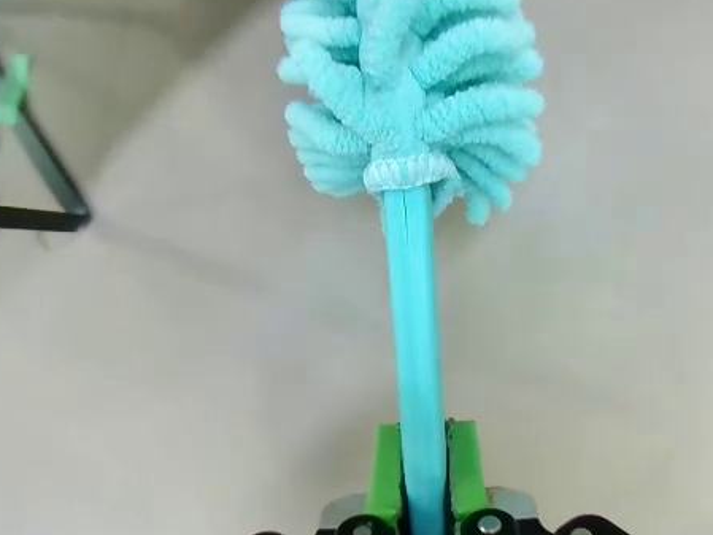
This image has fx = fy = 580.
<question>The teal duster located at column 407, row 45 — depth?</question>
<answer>roughly 0.107 m</answer>
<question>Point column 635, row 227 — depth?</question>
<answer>roughly 0.219 m</answer>
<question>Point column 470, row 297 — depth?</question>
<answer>roughly 0.232 m</answer>
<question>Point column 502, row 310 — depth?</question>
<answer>roughly 0.229 m</answer>
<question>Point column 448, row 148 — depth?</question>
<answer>roughly 0.116 m</answer>
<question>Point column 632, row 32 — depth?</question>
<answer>roughly 0.219 m</answer>
